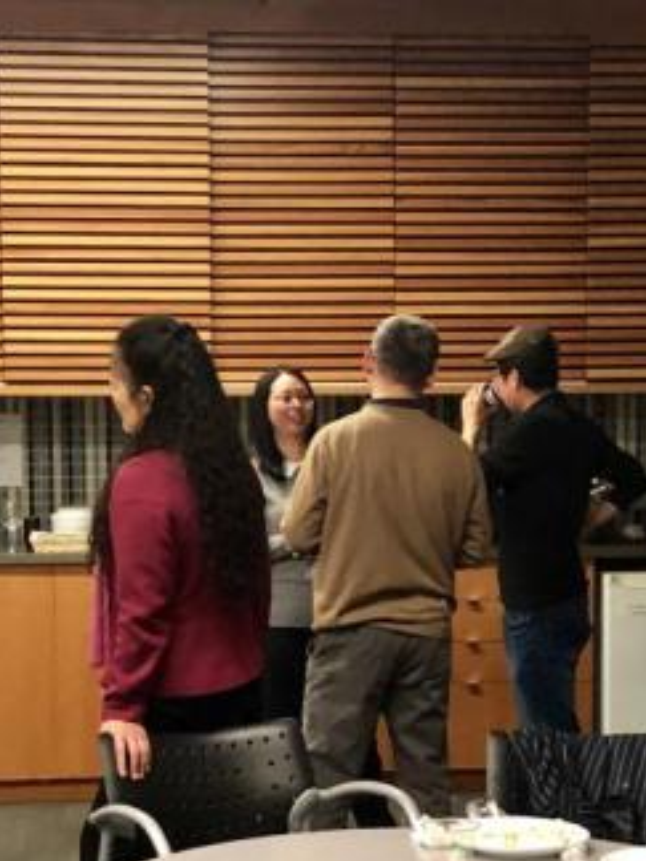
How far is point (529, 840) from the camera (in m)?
2.859
